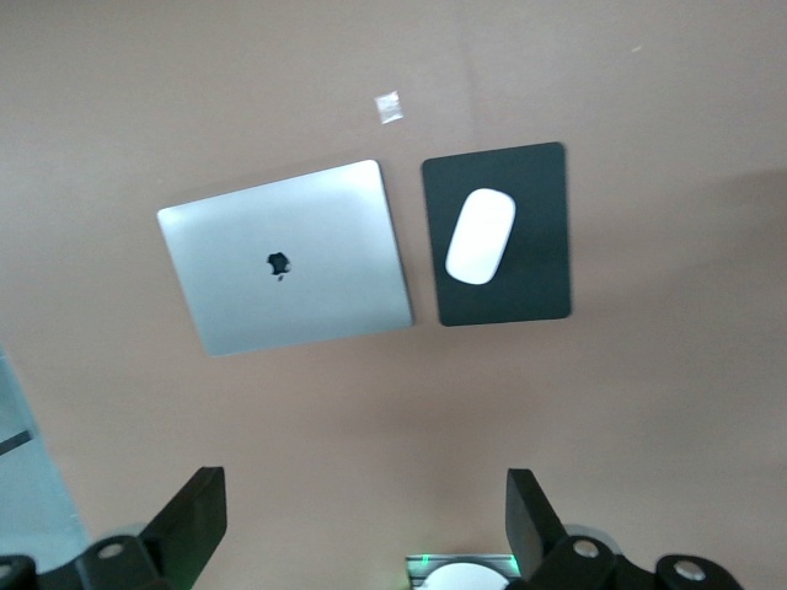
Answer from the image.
**Shooting from very close at one fixed distance, which of the white mouse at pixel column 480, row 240 or the silver laptop would need more photos stitched together to cover all of it?**
the silver laptop

**If a person has spotted the silver laptop, is looking leftward in the picture the right advice for finding the white mouse?**
no

**If the silver laptop tows the white mouse behind it, which way is the pair heading in the image, left or right?**
left

**False or true: the silver laptop is not smaller than the white mouse in real life?**
true

